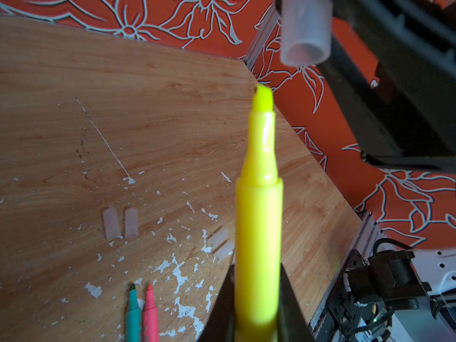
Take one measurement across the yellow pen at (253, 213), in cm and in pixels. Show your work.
Physical span ≈ 1.4 cm
Opposite edges: (236, 213), (282, 213)
Span in the image = 282 - 236 = 46 px
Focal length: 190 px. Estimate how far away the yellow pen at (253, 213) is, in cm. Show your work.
Distance from the camera = focal length · physical span / span in the image = 190 · 1.4 / 46 = 5.8 cm
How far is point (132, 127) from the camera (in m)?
0.36
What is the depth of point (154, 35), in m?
0.55
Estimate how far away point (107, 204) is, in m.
0.27
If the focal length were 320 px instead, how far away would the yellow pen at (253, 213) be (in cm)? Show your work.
Distance from the camera = focal length · physical span / span in the image = 320 · 1.4 / 46 = 9.7 cm
